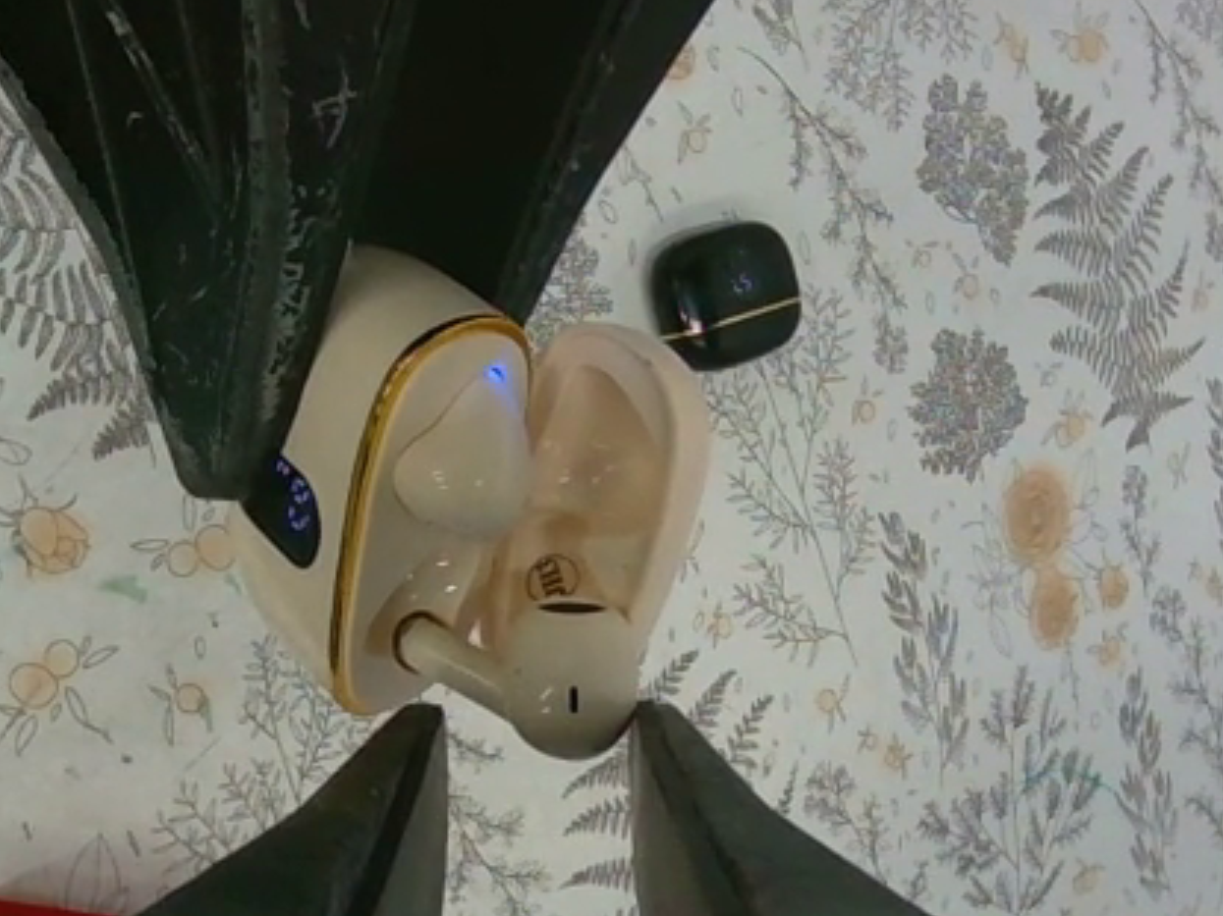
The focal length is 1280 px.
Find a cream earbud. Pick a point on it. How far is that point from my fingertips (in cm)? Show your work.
Where the fingertips would meet: at (535, 731), depth ≈ 14.9 cm
Cream earbud: at (561, 678), depth ≈ 13.8 cm
Forward = object depth - fingertip depth = 13.8 - 14.9 = -1.1 cm
Right of the fingertips ≈ 0.3 cm
Down from the fingertips ≈ -0.7 cm
Straight-line distance = √(forward² + right² + down²) = √((-1.1)² + 0.3² + (-0.7)²) = 1.3 cm
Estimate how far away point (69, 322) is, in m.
0.34
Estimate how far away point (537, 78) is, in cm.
13.1
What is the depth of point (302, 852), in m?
0.10
